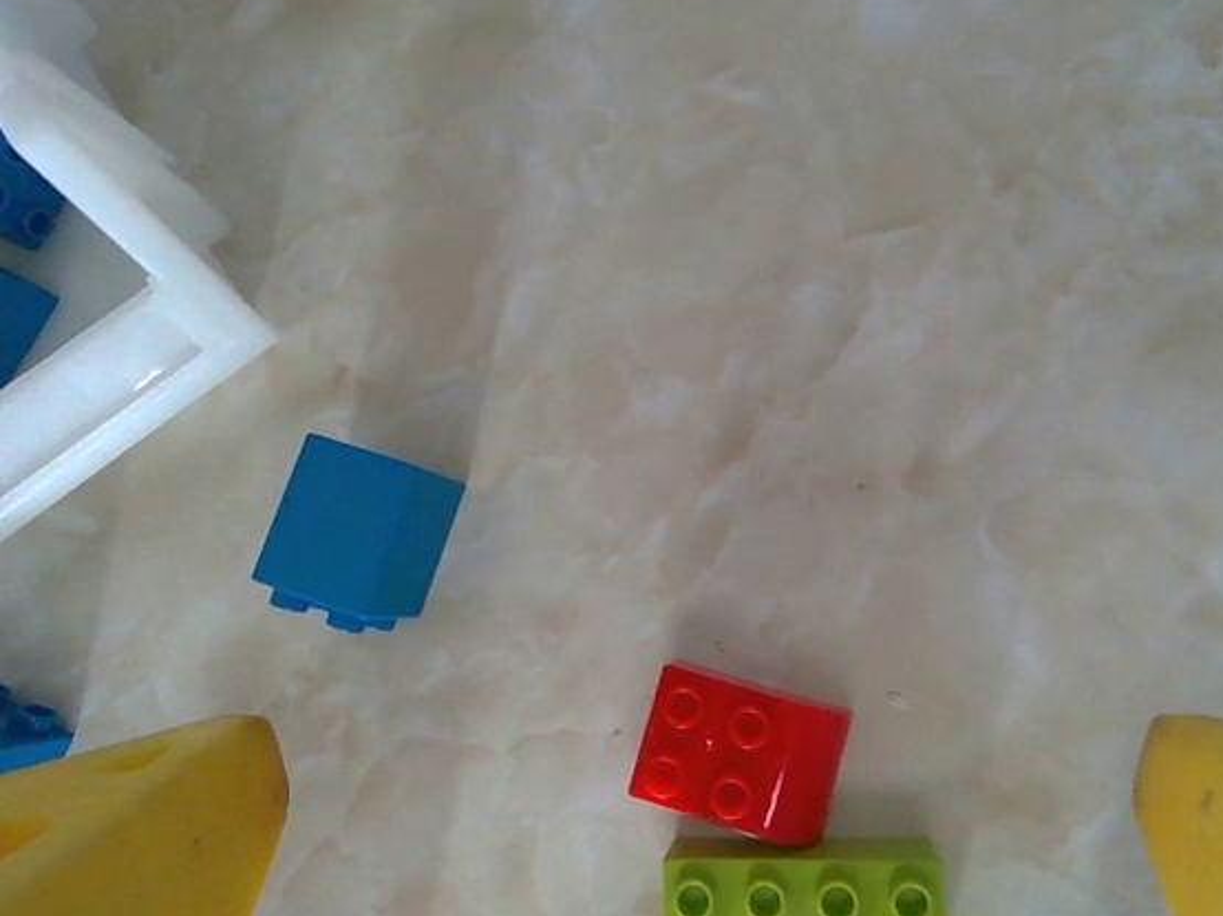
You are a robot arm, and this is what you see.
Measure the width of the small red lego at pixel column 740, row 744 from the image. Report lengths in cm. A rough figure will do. My estimate is 3 centimeters.
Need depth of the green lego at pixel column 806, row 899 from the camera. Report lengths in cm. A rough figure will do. That's 19 centimeters.
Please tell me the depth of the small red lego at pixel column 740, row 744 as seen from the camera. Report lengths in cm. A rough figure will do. Depth: 20 centimeters.
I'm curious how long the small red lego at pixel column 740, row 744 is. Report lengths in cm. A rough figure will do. Around 5 centimeters, longest side.
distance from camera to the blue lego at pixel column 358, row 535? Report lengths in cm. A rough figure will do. It's about 21 centimeters away.
